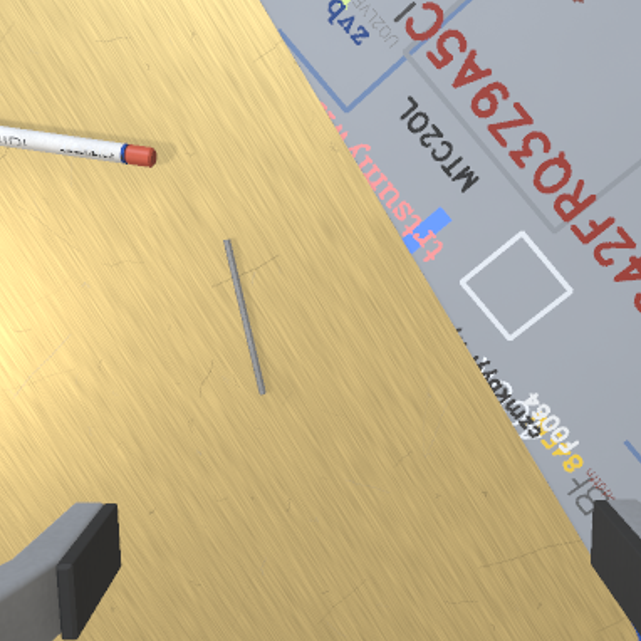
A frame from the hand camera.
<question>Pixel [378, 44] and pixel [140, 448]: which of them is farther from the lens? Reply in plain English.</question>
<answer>pixel [140, 448]</answer>
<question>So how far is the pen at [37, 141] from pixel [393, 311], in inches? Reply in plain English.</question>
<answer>~6.4 inches</answer>
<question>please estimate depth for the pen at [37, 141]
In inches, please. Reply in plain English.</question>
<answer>Estimated at 10.6 inches.</answer>
